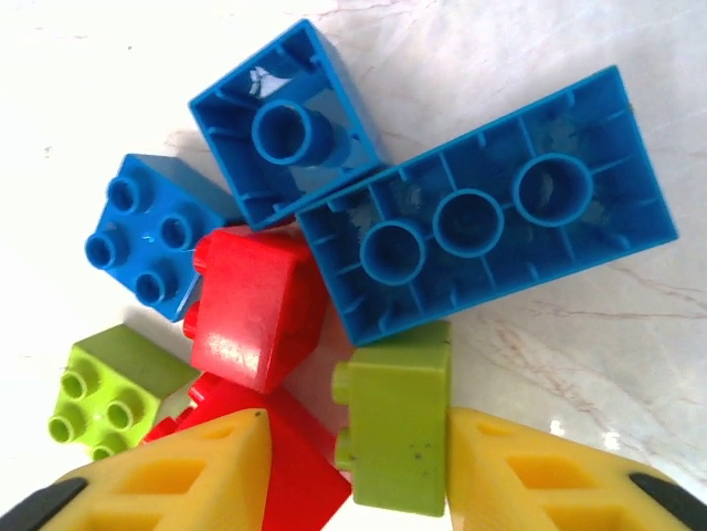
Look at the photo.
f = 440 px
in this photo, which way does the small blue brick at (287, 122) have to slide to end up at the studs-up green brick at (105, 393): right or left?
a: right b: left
b
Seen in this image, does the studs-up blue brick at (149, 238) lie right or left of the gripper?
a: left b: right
a
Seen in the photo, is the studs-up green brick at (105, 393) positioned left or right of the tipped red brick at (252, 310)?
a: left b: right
a
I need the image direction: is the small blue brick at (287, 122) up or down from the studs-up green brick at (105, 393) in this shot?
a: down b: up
b
